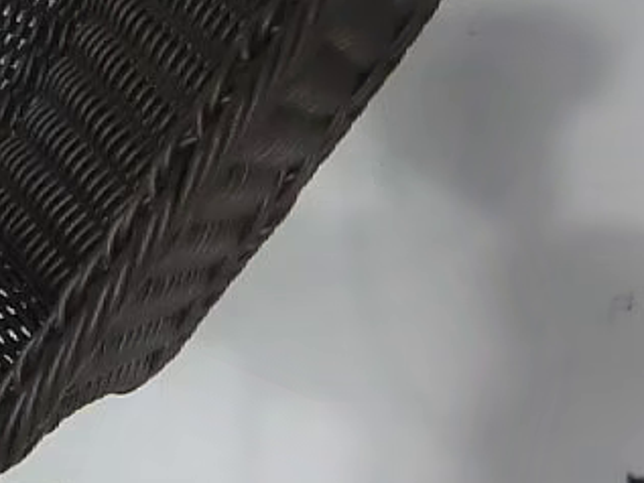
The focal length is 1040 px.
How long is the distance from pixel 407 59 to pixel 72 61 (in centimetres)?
13.6

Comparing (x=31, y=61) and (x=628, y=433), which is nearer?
(x=628, y=433)

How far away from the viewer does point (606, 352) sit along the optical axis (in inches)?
11.69

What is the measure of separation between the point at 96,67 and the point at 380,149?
12.5 cm

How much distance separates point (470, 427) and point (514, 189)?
74mm

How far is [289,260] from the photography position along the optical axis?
358 mm

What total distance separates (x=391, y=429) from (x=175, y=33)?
17.1 centimetres

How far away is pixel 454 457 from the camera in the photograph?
1.027ft

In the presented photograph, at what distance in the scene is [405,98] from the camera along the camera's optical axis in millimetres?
347

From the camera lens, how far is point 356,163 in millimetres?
351

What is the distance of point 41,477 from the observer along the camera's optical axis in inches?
15.70

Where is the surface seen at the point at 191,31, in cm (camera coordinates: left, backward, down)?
(4.8, -39.0, -7.8)

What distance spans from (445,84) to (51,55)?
0.16 metres

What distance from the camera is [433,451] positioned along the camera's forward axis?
0.32 meters

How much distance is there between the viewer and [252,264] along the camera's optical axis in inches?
14.31

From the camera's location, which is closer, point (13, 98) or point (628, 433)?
point (628, 433)

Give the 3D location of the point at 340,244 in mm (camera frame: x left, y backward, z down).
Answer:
(-6, -349, 1)

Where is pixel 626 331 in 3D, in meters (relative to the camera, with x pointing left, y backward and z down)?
(-0.087, -0.295, 0.026)

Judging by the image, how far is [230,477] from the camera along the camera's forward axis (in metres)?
0.35

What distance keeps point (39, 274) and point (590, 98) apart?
213mm
